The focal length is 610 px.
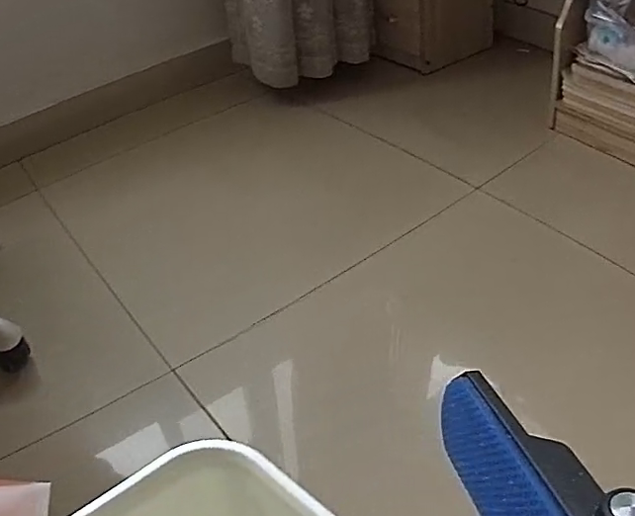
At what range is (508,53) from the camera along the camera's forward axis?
1485mm

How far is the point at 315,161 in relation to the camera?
1130 mm

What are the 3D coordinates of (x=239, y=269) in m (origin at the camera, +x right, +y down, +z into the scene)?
(-0.115, 0.017, 0.908)

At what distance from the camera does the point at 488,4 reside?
143.3 centimetres

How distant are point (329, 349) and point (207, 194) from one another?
42.6 centimetres

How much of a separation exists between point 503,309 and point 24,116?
104.5 cm

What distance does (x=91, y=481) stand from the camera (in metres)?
0.63

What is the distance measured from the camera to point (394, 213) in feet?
3.26

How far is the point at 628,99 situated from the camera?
39.40 inches

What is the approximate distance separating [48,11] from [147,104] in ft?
1.08

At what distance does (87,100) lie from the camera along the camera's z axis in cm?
126.4

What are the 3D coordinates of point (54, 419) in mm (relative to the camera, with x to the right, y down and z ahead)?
(-320, 208, 694)

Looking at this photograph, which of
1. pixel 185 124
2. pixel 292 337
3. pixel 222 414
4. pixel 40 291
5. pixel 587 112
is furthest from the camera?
pixel 185 124

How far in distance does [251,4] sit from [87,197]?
0.52 meters

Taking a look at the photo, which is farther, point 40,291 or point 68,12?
point 68,12

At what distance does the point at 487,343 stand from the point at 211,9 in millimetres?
1035

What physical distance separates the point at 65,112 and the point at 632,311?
117.8cm

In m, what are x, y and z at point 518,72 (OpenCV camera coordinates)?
(0.503, -0.435, 1.384)

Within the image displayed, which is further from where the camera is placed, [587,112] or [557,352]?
[587,112]

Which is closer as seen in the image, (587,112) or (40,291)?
(40,291)

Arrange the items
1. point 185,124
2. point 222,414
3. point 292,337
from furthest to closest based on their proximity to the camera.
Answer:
1. point 185,124
2. point 292,337
3. point 222,414

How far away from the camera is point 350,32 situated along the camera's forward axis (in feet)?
4.29

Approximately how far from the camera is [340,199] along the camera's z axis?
1.03 m
